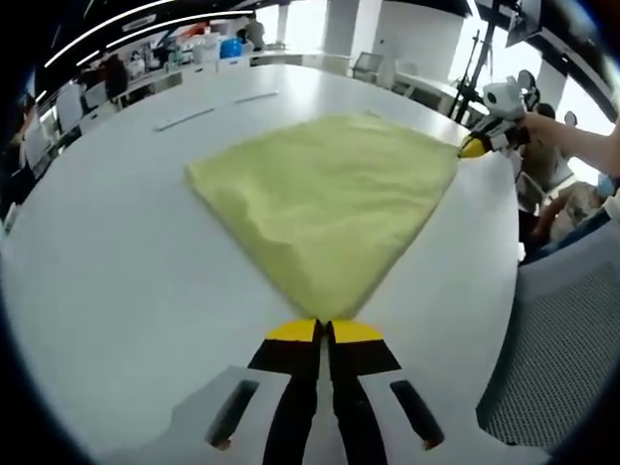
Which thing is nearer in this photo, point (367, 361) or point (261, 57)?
point (367, 361)

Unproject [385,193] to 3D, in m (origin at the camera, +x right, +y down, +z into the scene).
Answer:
(0.075, -0.040, 0.202)

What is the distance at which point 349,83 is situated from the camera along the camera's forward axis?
57.6cm

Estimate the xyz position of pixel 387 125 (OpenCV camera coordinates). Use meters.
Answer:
(0.138, -0.193, 0.328)

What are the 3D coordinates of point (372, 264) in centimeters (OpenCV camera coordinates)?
(4.6, 2.4, 15.1)

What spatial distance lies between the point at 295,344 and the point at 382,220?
133 millimetres

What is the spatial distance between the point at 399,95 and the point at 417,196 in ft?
1.970

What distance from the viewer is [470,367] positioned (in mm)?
98

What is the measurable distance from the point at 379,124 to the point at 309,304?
1.076ft

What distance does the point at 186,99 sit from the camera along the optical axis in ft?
1.393

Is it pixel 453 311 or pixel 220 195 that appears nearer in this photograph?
pixel 453 311

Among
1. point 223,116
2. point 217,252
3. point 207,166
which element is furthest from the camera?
point 223,116

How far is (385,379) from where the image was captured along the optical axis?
0.057m

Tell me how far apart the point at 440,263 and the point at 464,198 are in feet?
0.447

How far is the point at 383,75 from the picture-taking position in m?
2.228

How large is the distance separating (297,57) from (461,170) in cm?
300.7

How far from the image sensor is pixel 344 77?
0.657 metres

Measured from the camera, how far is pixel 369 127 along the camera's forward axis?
0.309 m

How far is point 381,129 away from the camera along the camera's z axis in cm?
30.9

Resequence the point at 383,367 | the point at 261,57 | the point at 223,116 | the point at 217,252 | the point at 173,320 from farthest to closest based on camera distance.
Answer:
the point at 261,57, the point at 223,116, the point at 217,252, the point at 173,320, the point at 383,367

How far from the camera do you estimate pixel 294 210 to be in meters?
0.180

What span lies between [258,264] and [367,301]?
0.272 ft
